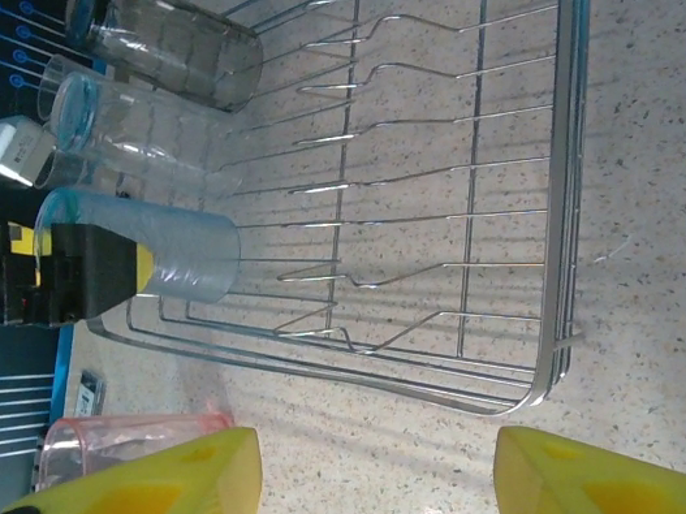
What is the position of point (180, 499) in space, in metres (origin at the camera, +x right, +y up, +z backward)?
(-0.021, -0.032, -0.067)

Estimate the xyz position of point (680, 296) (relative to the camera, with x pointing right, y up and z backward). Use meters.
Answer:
(0.172, -0.020, -0.249)

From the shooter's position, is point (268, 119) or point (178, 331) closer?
point (268, 119)

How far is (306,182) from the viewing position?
1.467ft

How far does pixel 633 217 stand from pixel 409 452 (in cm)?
20.6

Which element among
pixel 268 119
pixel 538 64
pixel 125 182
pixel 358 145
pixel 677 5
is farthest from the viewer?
pixel 125 182

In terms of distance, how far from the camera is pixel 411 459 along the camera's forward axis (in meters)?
0.342

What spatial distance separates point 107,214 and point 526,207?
29.3 cm

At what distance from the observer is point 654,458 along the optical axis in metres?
0.247

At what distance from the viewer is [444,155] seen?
0.354 m

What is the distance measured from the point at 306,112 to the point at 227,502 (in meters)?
0.417

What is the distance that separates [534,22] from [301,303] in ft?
0.889

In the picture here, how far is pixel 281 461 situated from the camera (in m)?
0.426

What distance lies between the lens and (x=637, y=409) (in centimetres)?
25.5

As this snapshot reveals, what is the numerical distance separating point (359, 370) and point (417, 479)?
87mm

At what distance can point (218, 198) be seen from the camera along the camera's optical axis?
1.701ft

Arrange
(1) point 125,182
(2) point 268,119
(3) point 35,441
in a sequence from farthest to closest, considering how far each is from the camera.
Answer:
(3) point 35,441
(1) point 125,182
(2) point 268,119

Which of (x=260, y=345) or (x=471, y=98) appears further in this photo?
(x=260, y=345)

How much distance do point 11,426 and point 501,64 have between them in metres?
0.813

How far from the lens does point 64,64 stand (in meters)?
0.643

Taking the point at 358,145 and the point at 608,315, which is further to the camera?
the point at 358,145

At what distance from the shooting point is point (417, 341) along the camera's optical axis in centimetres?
35.2

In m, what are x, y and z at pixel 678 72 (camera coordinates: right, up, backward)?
(0.179, 0.099, -0.261)
